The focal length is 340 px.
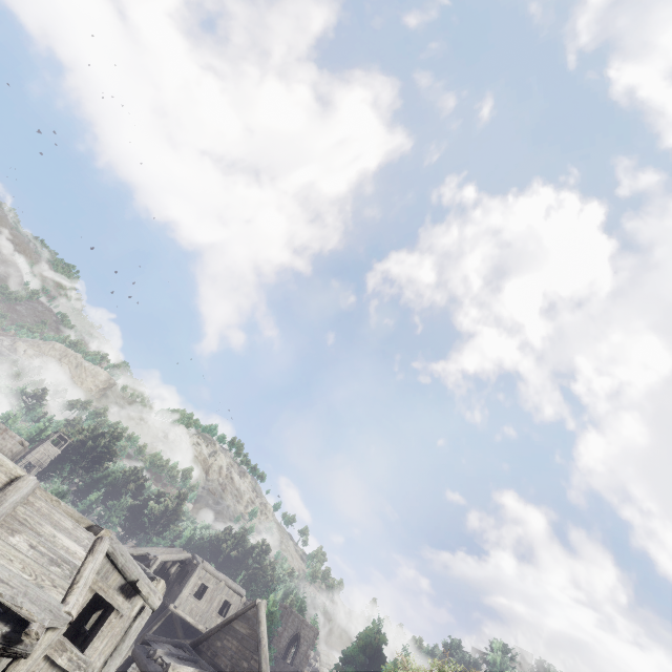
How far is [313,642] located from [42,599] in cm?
4858

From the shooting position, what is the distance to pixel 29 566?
7.00m

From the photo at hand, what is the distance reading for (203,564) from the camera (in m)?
25.2

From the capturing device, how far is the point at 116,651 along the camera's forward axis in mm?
8625

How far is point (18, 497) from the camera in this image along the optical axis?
773 centimetres

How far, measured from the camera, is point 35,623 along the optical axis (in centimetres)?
625

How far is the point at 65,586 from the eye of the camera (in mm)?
7250

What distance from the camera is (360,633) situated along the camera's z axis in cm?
3597

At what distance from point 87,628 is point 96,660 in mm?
3919

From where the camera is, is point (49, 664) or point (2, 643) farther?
point (49, 664)

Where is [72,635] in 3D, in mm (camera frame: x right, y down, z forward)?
(-8856, 10093, 11312)

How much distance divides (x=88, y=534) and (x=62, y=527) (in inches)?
28.7

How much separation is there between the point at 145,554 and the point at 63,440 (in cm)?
5512

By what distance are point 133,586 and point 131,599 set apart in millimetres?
294

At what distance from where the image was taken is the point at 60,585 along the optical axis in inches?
283

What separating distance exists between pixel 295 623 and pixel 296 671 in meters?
6.15

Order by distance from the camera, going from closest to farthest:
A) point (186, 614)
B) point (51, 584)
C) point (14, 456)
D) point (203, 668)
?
1. point (51, 584)
2. point (203, 668)
3. point (186, 614)
4. point (14, 456)

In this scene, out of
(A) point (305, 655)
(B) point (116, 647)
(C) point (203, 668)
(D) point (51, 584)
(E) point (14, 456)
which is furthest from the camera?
(A) point (305, 655)

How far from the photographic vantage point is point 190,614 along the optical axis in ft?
77.8

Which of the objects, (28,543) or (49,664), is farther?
(49,664)

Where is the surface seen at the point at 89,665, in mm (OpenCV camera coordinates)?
(-6051, 8090, 8258)

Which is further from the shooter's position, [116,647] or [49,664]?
[116,647]

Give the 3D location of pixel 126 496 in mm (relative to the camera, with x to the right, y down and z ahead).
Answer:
(-43446, 33210, 69688)
